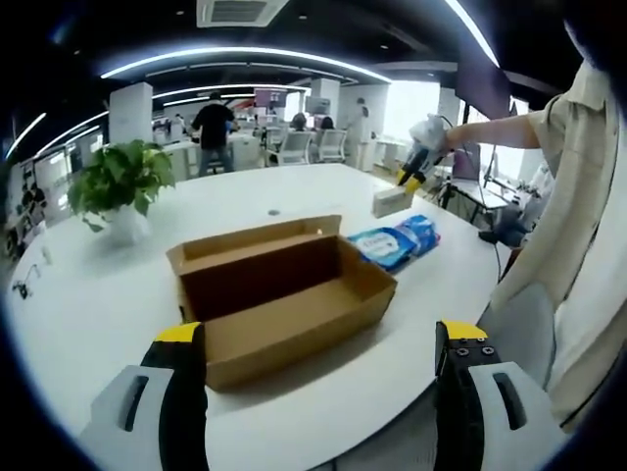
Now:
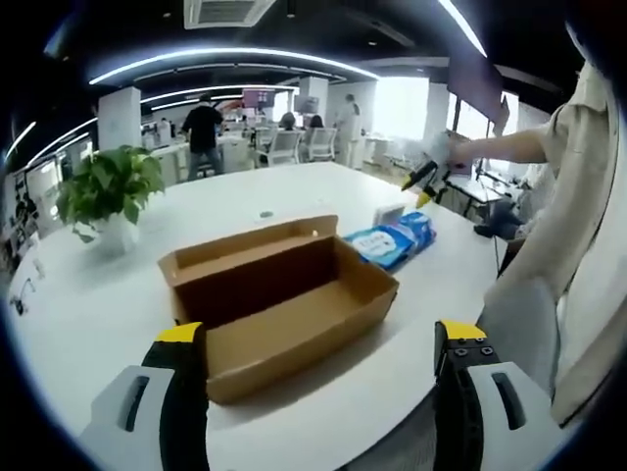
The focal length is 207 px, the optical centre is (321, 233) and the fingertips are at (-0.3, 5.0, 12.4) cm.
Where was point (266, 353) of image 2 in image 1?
[266, 343]
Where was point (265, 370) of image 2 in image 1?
[264, 359]
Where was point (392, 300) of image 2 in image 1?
[390, 298]
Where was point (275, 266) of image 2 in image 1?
[279, 261]
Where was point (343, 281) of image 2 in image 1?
[345, 279]
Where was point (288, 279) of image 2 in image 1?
[291, 274]
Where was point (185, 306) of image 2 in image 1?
[190, 295]
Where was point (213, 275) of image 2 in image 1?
[218, 266]
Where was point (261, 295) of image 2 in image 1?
[264, 288]
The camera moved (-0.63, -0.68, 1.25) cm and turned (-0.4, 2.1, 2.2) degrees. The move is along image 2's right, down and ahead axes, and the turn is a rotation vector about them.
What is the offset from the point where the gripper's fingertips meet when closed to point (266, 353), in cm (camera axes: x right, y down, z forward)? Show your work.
Same point in image 1: (266, 343)
Lens distortion: too large to triangulate
Depth by eye ≈ 25.4 cm
Right of the camera ≈ -7.8 cm
Down from the camera ≈ 17.1 cm
From the fingertips = (right, down, depth) - fingertips = (-7.8, 17.1, 25.4) - (-0.3, 5.0, 12.4) = (-7.5, 12.1, 13.0) cm
Between the fingers? no
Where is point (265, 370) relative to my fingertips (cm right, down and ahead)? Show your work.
Same point in image 1: (264, 359)
Lens distortion: too large to triangulate
Depth by eye ≈ 17.9 cm
Right of the camera ≈ -6.0 cm
Down from the camera ≈ 14.5 cm
From the fingertips = (right, down, depth) - fingertips = (-6.0, 14.5, 17.9) - (-0.3, 5.0, 12.4) = (-5.7, 9.5, 5.5) cm
Between the fingers? no
